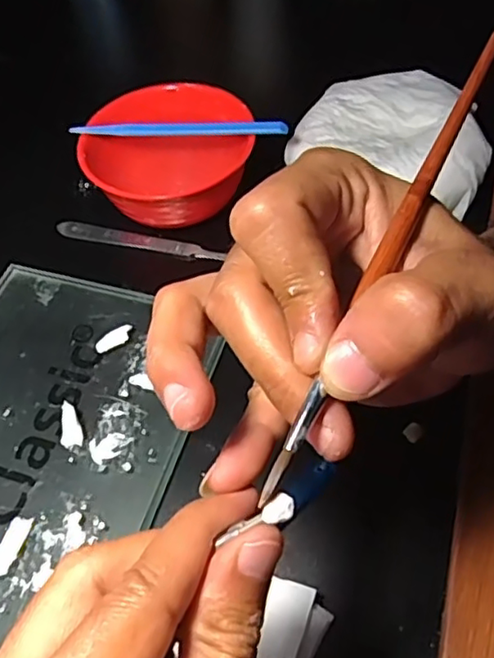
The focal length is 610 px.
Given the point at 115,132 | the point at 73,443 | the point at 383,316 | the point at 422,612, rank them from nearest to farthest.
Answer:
the point at 383,316 < the point at 422,612 < the point at 73,443 < the point at 115,132

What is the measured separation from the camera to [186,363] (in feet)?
0.553

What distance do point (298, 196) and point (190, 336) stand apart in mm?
51

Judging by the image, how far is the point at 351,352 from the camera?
156 mm

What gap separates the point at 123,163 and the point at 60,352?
0.446 ft

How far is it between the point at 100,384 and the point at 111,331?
32mm

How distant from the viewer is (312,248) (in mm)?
164

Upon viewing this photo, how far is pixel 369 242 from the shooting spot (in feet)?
0.616

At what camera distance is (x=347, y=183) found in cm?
18.4

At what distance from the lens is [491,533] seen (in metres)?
0.278

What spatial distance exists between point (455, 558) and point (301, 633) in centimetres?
7.5

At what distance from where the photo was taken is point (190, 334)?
0.180 meters

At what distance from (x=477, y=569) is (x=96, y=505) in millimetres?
173

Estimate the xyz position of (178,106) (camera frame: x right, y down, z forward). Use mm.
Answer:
(-47, -152, 411)

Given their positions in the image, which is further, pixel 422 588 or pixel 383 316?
pixel 422 588

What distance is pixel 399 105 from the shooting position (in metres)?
0.402

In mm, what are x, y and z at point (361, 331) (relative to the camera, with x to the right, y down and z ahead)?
(29, 0, 154)

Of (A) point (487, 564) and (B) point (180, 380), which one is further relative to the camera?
(A) point (487, 564)

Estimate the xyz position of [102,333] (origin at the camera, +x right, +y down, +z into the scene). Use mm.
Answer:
(-83, 2, 351)

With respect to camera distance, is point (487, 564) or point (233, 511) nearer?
point (233, 511)

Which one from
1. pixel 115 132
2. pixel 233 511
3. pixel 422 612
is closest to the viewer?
pixel 233 511

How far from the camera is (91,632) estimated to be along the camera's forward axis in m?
0.140
